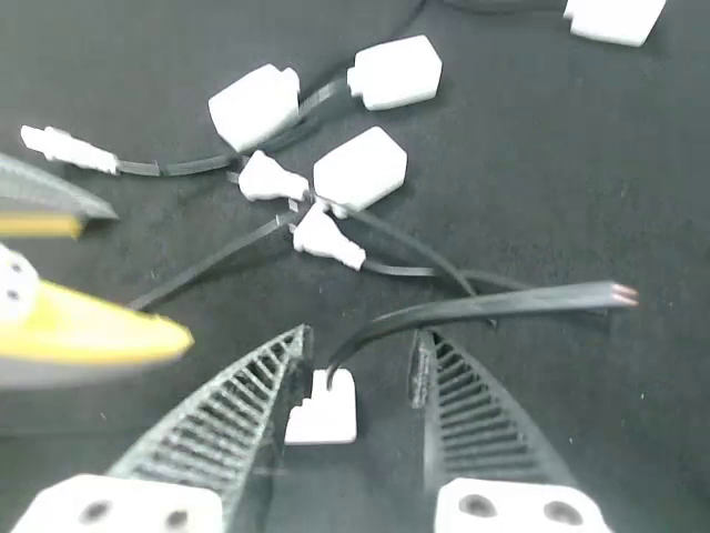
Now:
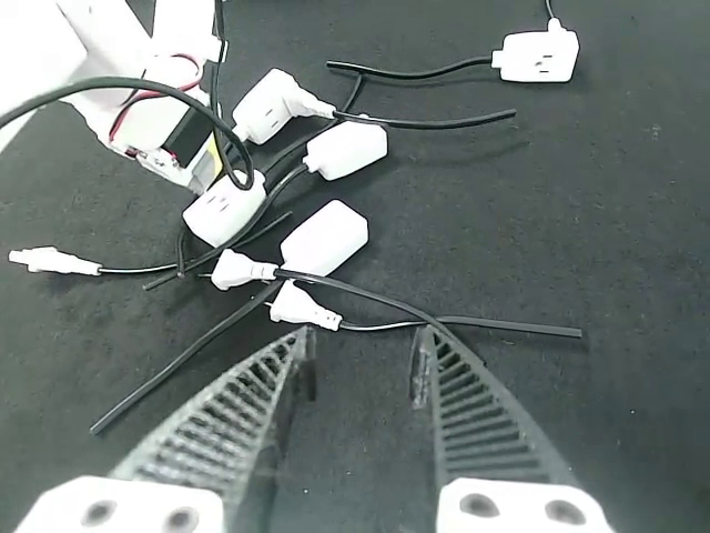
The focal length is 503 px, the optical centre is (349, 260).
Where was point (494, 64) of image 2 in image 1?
[566, 14]
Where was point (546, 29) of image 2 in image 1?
out of view
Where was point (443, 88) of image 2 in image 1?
[507, 29]
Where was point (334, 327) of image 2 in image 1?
[356, 265]
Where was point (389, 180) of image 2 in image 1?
[435, 120]
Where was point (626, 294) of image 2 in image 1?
[658, 280]
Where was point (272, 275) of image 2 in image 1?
[300, 196]
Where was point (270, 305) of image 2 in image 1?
[293, 231]
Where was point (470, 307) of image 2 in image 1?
[499, 266]
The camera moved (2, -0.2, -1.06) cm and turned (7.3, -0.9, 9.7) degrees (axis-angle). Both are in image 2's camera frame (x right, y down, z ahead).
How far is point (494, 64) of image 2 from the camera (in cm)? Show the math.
Same point in image 1: (566, 14)
Lens distortion: small
With the camera's turn undone = (566, 14) rotated by (-7.3, 0.9, -9.7) degrees = (526, 56)
Disparity in x = 526 − 494 = 32 px
Pixels from centre = 526 − 349 = 177 px
Depth = (focal length × move right − pixels from centre × move ahead) ÷ disparity = (503 × 2 − 177 × (-1.06)) ÷ 32 = (1006 − (-187.62)) ÷ 32 = 1193.62 ÷ 32 = 37.3 cm
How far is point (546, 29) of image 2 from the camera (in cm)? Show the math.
Same point in image 1: out of view, so can't triangulate
Depth by eye ≈ 39.0 cm
